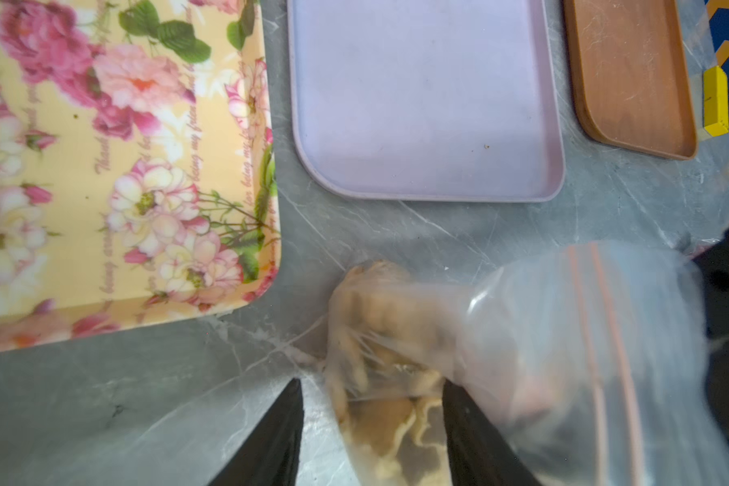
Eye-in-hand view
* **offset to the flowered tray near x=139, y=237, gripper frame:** left: 10.6 cm, up: 3.4 cm, forward: 4.7 cm
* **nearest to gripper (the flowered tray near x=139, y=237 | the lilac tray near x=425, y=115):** the flowered tray
